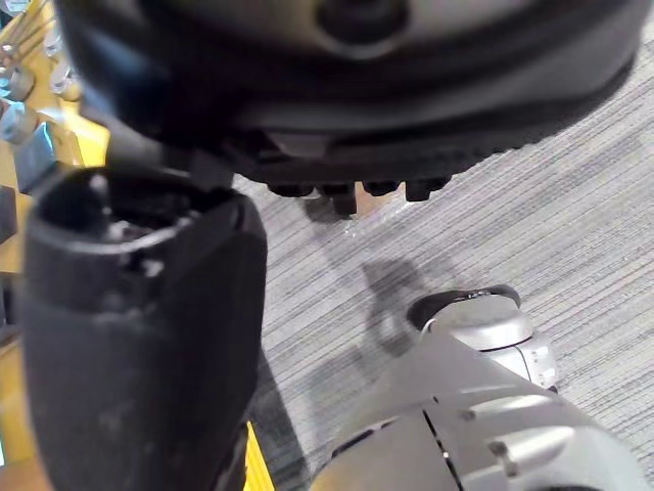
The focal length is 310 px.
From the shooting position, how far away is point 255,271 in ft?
0.214

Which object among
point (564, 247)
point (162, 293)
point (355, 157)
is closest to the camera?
point (162, 293)

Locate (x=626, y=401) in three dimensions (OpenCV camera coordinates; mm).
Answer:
(489, 249, 499)

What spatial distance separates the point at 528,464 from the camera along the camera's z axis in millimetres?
81

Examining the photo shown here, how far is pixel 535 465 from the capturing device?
8.0 cm

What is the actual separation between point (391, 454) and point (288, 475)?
2.247ft

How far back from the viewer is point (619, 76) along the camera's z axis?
0.202 feet

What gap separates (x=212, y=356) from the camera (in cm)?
5.0

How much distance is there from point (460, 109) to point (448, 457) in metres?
0.094

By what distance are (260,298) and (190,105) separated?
3.9 centimetres

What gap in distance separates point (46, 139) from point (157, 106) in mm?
810

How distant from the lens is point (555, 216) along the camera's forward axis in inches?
21.93

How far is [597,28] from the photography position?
45mm

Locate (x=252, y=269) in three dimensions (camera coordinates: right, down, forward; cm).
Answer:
(-1.6, 0.4, 6.3)

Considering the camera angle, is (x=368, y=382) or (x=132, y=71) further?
(x=368, y=382)

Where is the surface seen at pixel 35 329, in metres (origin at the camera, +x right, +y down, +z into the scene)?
(-0.037, 0.010, 0.037)

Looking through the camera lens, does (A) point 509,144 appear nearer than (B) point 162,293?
No

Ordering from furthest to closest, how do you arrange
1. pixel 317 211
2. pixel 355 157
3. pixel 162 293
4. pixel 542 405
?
pixel 317 211 → pixel 542 405 → pixel 355 157 → pixel 162 293

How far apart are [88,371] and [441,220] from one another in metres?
0.627

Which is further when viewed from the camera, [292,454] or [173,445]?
[292,454]

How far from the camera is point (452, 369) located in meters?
0.158

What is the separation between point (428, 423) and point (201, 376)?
9.3 cm

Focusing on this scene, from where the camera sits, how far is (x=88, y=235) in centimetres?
3.9
